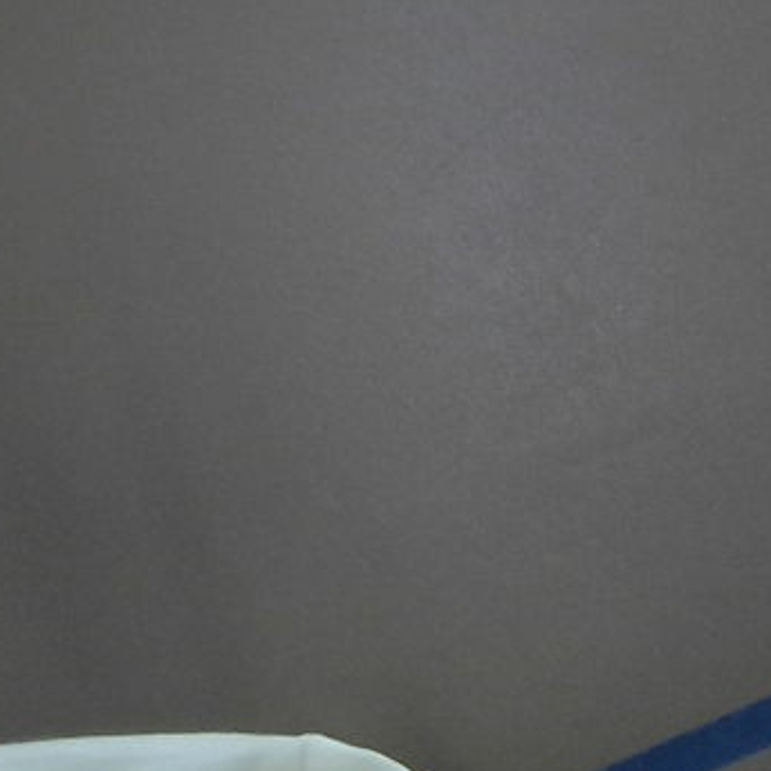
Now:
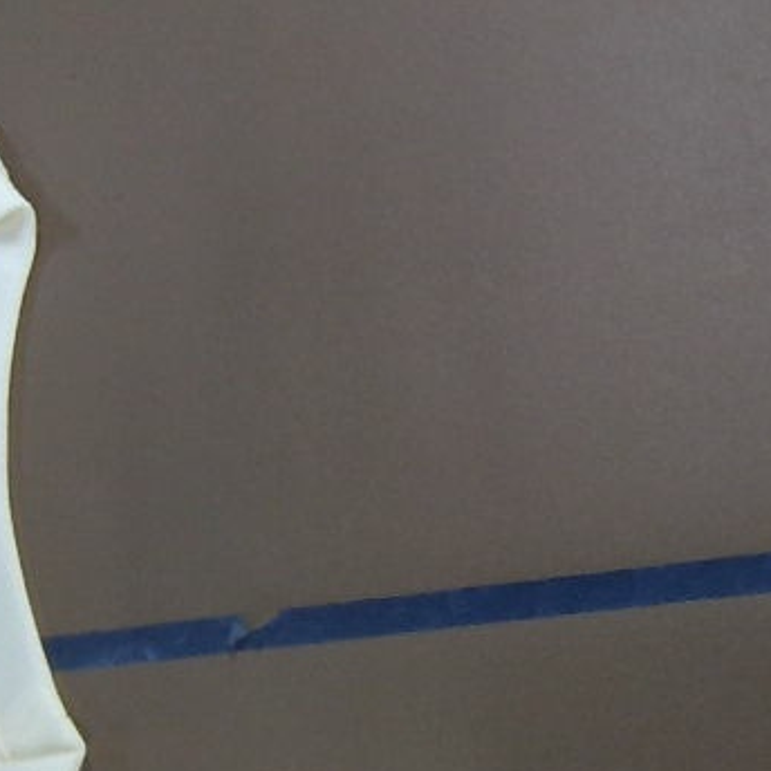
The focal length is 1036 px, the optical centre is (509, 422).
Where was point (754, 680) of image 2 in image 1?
out of view
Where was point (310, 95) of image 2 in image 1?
[80, 338]
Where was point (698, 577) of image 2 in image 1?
[644, 768]
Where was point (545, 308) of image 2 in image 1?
[400, 511]
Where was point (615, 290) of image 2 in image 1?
[470, 475]
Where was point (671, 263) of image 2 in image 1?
[521, 434]
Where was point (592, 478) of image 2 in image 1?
[500, 687]
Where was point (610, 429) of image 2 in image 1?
[505, 627]
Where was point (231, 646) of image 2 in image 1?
out of view
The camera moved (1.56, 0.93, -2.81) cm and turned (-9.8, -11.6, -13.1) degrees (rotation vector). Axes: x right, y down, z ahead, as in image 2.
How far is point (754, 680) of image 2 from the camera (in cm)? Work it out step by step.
Same point in image 1: out of view, so can't triangulate
Depth ≈ 25.3 cm
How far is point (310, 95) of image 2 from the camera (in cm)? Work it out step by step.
Same point in image 1: (80, 338)
Lens distortion: small
With the camera's turn undone = (80, 338) rotated by (9.8, 11.6, 13.1) degrees = (347, 96)
Shift in x = 347 - 310 = 37 px
Pixels from centre = 347 - 509 = -162 px
Depth = (focal length · move right - pixels from centre · move ahead) / shift = (1036 · 1.56 - (-162) · (-2.81)) / 37 = (1616.16 - 455.22) / 37 = 1160.94 / 37 = 31.4 cm
